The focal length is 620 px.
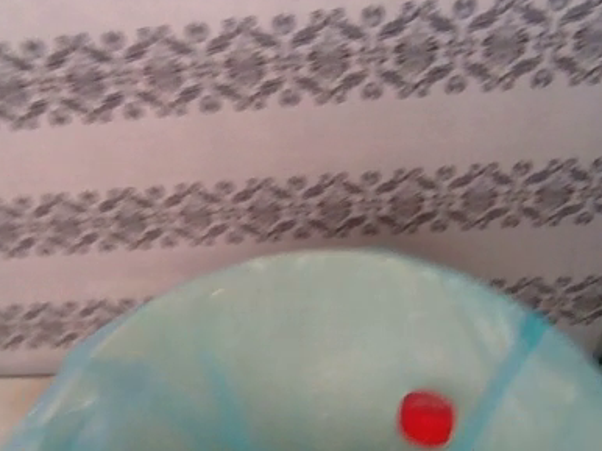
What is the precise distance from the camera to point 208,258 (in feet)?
1.843

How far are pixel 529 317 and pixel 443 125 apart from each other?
213 millimetres

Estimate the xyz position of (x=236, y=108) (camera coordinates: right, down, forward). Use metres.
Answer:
(-0.050, -0.088, 0.464)

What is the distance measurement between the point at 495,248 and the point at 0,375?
0.540 meters

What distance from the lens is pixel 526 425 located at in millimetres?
311

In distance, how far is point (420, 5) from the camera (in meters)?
0.420

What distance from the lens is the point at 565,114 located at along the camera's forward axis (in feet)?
1.556

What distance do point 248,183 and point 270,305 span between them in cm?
18.3

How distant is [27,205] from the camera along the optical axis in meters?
0.516

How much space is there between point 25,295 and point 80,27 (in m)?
0.294

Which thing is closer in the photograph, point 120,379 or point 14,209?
point 120,379

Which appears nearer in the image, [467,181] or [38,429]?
[38,429]

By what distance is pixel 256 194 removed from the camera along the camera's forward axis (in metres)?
0.516

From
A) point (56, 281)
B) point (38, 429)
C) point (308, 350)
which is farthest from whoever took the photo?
point (56, 281)

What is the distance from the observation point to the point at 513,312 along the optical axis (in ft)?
1.007

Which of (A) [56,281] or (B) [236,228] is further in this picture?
(A) [56,281]

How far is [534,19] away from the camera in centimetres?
42.7

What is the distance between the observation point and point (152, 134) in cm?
47.6

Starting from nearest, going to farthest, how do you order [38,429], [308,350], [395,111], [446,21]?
[38,429], [308,350], [446,21], [395,111]

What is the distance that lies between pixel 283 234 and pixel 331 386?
196 mm

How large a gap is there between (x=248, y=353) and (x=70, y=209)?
0.841 feet

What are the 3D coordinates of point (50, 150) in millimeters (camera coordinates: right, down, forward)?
(-202, -60, 482)

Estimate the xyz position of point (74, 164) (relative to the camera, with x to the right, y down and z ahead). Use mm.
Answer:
(-186, -50, 492)
